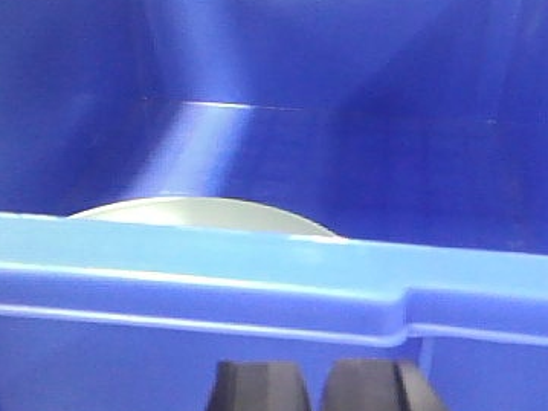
Pixel column 541, row 274 and the blue bin at column 287, row 288 are 6.1 centimetres apart.
In camera coordinates, the blue bin at column 287, row 288 has a depth of 17.8 centimetres.
Pixel column 516, row 335 lies at a distance from pixel column 103, row 258 of about 10.3 centimetres.
Looking through the camera, pixel column 397, row 127 is about 62.3 centimetres away.
